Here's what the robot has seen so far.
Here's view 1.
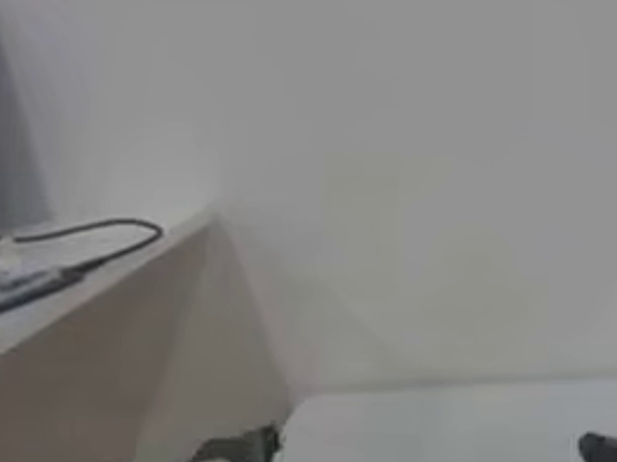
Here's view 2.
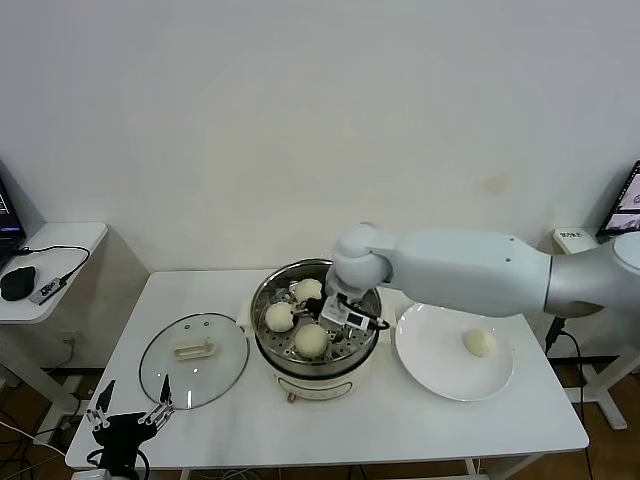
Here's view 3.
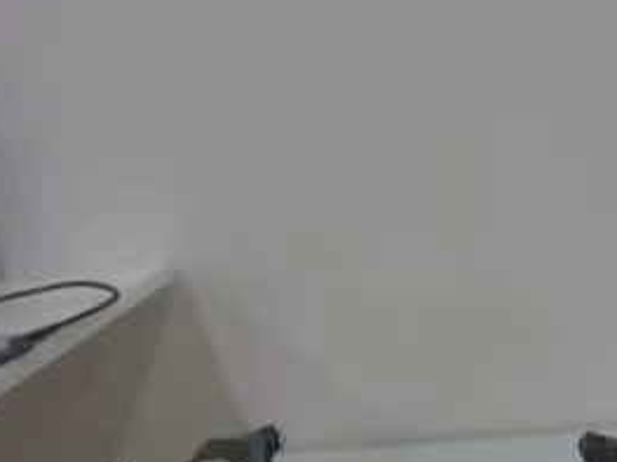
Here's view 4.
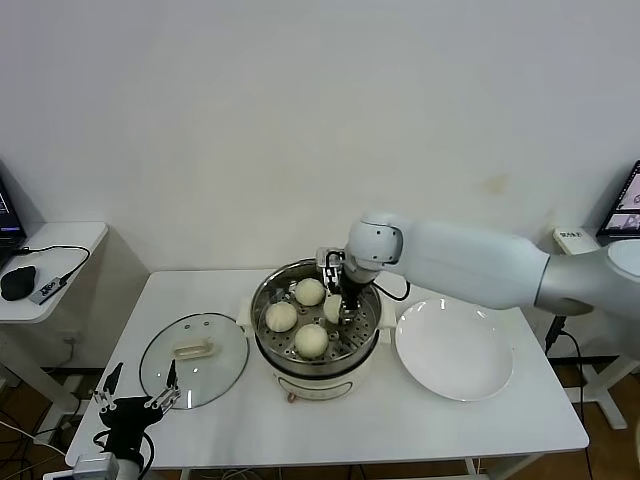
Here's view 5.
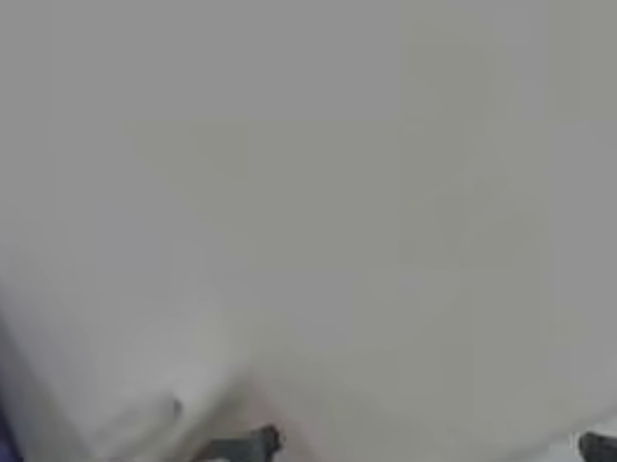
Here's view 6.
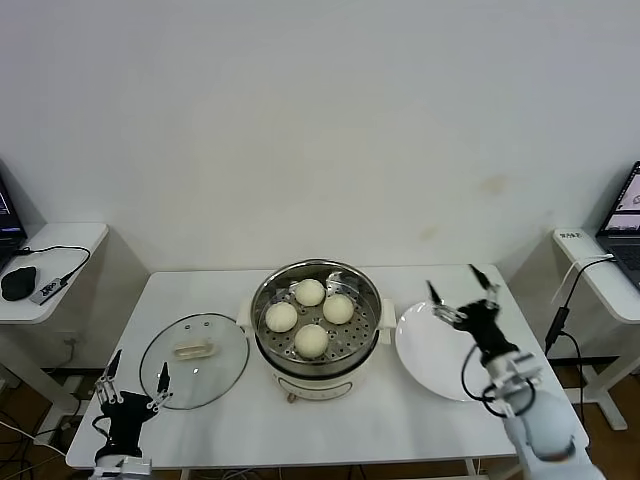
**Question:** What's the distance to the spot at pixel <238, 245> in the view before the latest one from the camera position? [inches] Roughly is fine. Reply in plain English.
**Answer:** 29 in or so.

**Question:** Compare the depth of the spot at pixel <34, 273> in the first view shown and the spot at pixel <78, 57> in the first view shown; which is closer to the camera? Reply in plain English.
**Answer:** The spot at pixel <34, 273> in the first view shown is the nearer one.

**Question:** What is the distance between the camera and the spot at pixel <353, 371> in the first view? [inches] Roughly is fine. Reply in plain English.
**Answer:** Close to 31 in.

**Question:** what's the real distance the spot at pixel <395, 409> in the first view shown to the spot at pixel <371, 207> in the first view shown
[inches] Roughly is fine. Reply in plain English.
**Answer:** roughly 8 in

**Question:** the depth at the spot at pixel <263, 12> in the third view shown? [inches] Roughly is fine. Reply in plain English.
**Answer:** 28 in.

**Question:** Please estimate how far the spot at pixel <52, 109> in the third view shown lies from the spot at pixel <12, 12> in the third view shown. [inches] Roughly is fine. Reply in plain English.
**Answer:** Straight line: 4 in.

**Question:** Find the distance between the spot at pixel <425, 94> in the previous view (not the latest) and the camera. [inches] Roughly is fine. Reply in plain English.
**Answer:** The spot at pixel <425, 94> in the previous view (not the latest) sits about 26 in away.

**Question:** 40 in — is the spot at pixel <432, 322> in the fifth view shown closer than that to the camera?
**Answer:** Yes

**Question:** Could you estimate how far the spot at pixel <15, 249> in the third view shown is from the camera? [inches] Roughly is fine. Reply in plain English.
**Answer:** The depth is 32 in.

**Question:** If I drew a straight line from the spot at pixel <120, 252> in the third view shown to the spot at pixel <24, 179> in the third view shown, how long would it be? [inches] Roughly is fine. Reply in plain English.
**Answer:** The distance is about 5 in.

